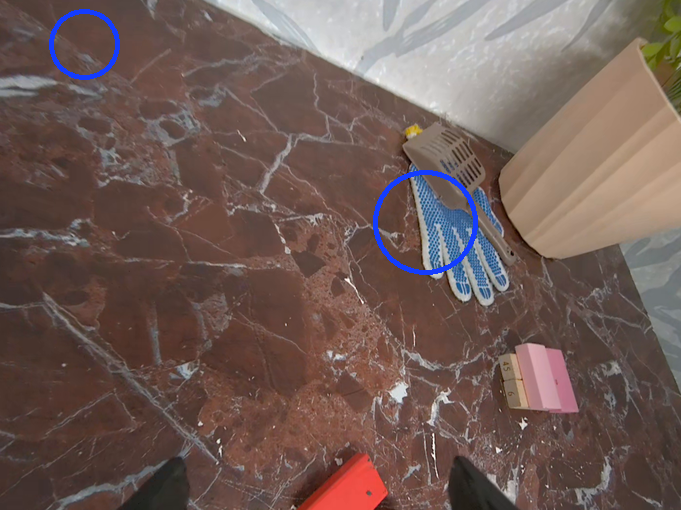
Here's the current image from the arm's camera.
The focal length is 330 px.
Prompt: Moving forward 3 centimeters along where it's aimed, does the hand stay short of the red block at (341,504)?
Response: yes

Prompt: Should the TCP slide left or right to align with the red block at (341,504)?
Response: right

